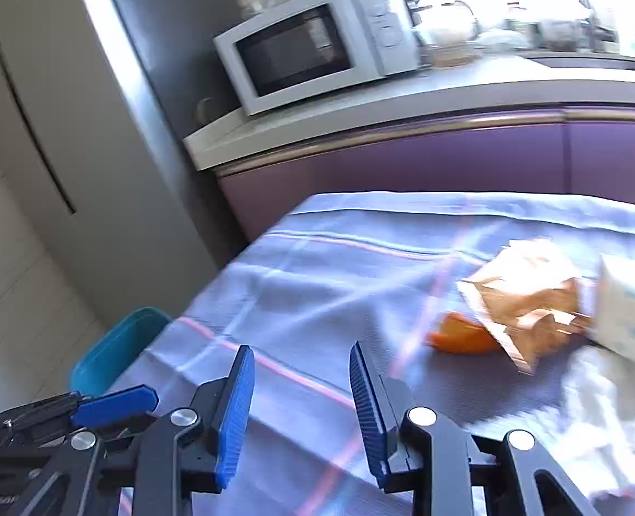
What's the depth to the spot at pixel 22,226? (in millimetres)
Seen from the camera, the spot at pixel 22,226 lies at a depth of 1017 millimetres.

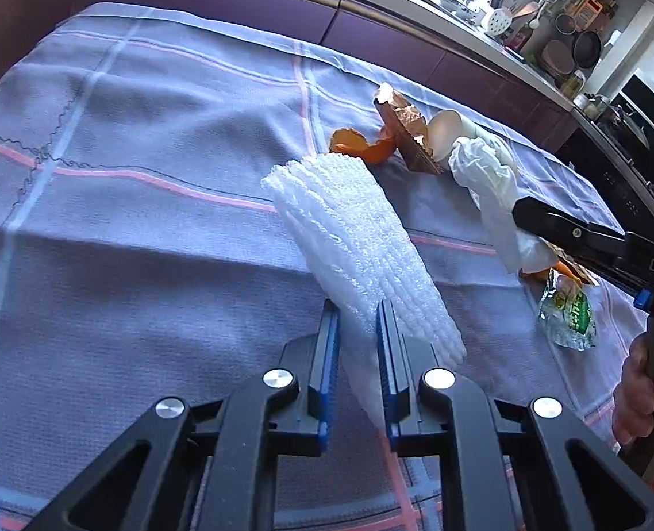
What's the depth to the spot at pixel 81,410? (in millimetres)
Seen from the camera, the spot at pixel 81,410 lies at a depth of 91 millimetres.

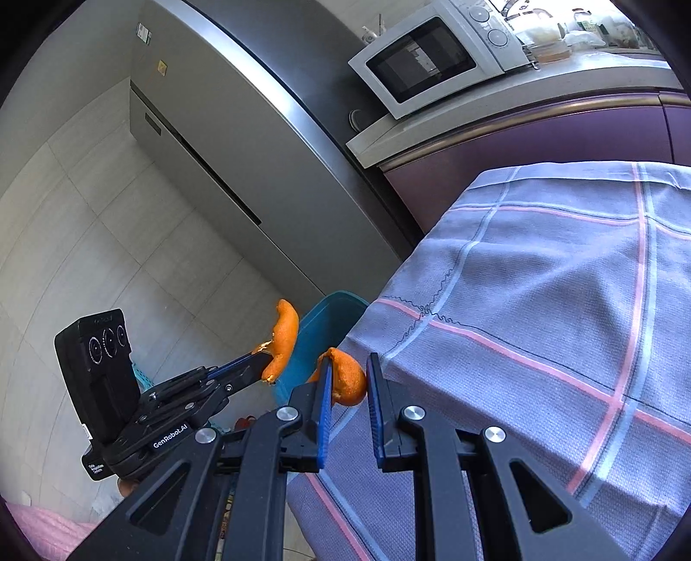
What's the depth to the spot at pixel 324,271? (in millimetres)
Seen from the camera, the spot at pixel 324,271 lies at a depth of 1019 millimetres.

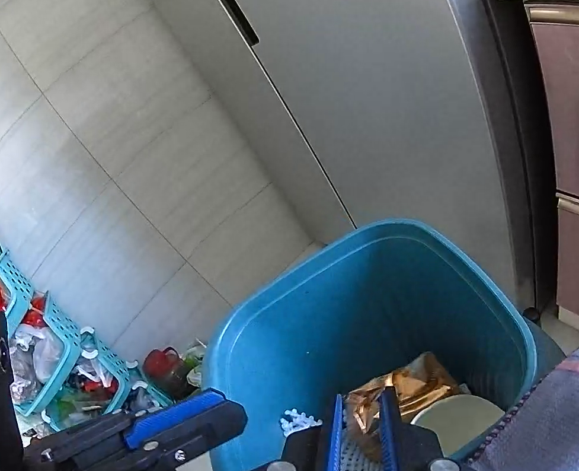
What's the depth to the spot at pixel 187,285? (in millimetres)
Seen from the camera, the spot at pixel 187,285 lies at a depth of 1323 millimetres.

